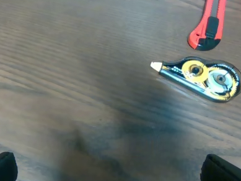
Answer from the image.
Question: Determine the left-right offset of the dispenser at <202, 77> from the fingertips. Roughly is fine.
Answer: About 11 cm right, I think.

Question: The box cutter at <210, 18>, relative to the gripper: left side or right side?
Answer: Right, judging by the image.

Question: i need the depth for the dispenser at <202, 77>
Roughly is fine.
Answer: Approximately 24 cm.

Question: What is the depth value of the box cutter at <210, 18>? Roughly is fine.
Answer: Somewhere near 29 cm.

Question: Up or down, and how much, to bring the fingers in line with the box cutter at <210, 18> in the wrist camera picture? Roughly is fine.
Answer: About 4 cm up.

